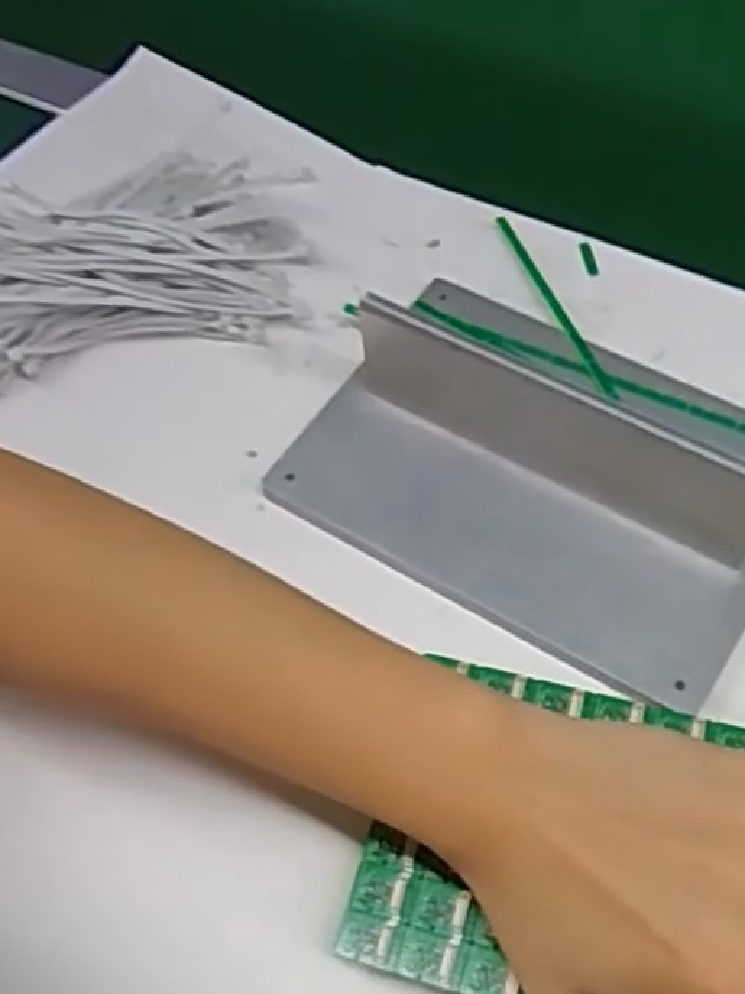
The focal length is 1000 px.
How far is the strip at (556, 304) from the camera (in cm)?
45.9
